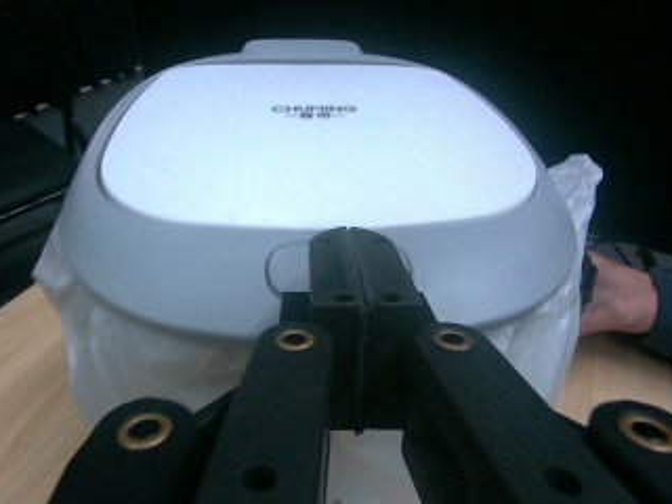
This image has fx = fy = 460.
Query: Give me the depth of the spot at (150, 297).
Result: It's 12.3 centimeters away.
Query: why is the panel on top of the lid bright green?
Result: it isn't, it's white
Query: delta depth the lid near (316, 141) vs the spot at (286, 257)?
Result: The lid near (316, 141) sits 4.5 centimeters further back.
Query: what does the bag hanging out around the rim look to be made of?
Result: thin plastic
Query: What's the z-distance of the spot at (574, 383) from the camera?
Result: About 40.8 centimeters from the camera.
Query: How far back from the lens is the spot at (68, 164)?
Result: 93.4 centimeters or so.
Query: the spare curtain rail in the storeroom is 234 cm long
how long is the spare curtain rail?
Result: 234 cm
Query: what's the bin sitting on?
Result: a wooden-looking table
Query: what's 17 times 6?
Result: 102
